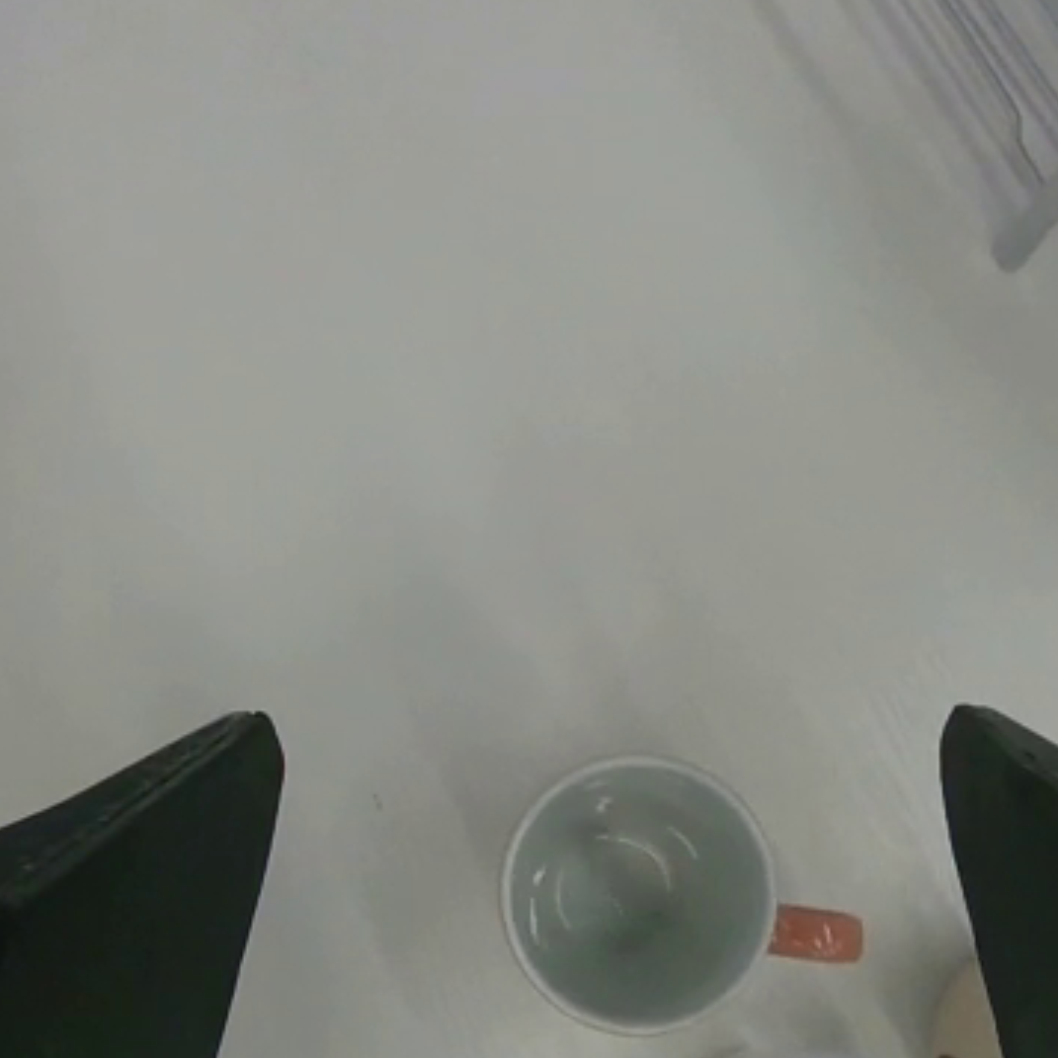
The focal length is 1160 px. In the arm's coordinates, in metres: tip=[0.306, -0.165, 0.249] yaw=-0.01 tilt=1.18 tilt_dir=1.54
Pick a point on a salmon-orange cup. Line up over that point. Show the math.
Salmon-orange cup: pixel (638, 893)
Going straight down, the gripper lands at: (584, 872)
Gap right in the picture ≈ 0.017 m
Gap up in the picture ≈ -0.006 m
Picture right, in the arm's axes = (cos(yaw), sin(yaw)) = (cos(-0.01), sin(-0.01)) = (1.000, -0.010)
Picture up, in the arm's axes = (-sin(yaw), cos(yaw)) = (0.010, 1.000)
Move = gap right × picture right + gap up × picture up = 0.017 × (1.000, -0.010) + (-0.006) × (0.010, 1.000) = (0.017, -0.006) m
Goal = tip + move = (0.306, -0.165) + (0.017, -0.006) = (0.323, -0.171) m
Distance to move = √(0.017² + (-0.006)²) = 0.018 m
Lined up before the move (within 0.02 m)? 0.018 < 0.02, so yes
